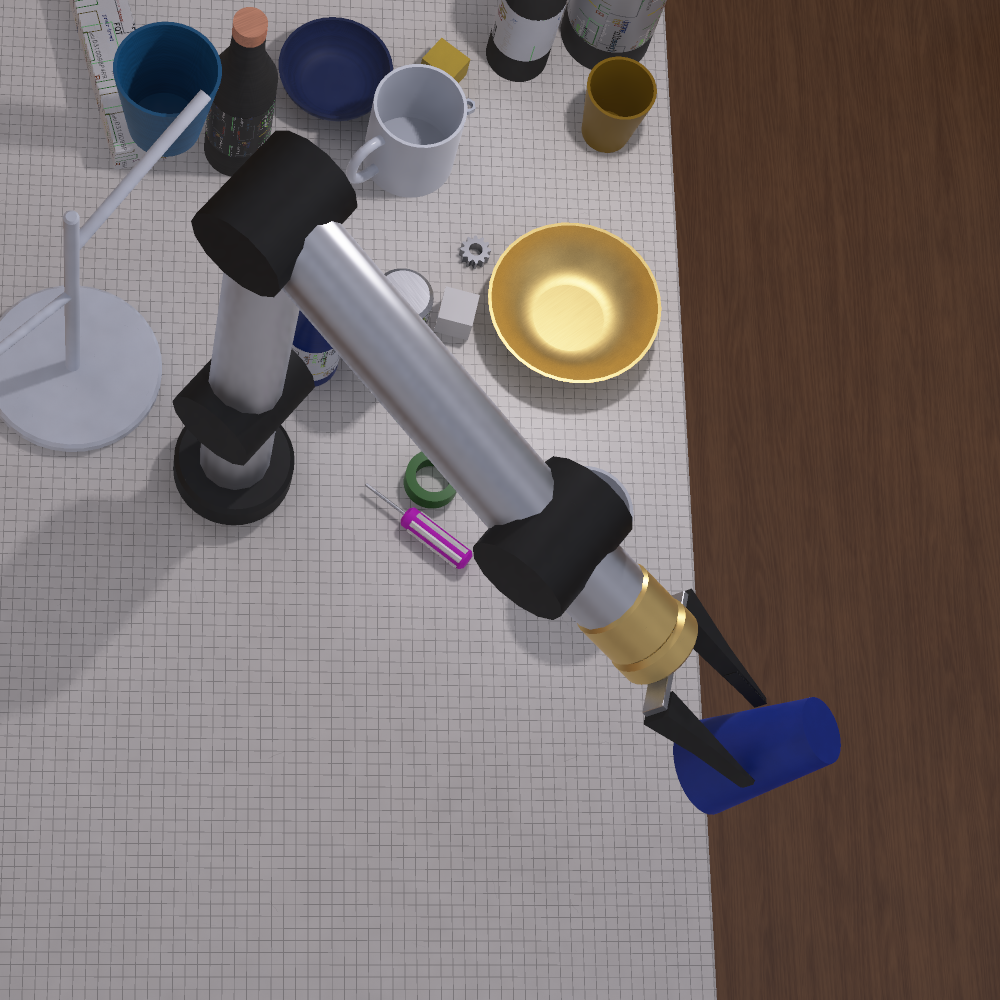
Please tell me the depth of the cup located at column 616, row 102 as seen from the camera. Give it in centimetres.
252 centimetres.
Is the cube located at column 456, row 313 at less than 100 centimetres from the camera? (yes/no)
No.
Find the distance between the spot at pixel column 677, row 289 and the camera. Give it in centimetres.
249 centimetres.
270 centimetres — is the spot at pixel column 348, row 253 closer than that to the camera? (yes/no)
Yes.
How much distance separates the camera from the spot at pixel column 917, row 907 (centimetres)?
297 centimetres.
Tell me the distance from the viewpoint to the spot at pixel column 678, row 226. Give it in centimetres.
322 centimetres.
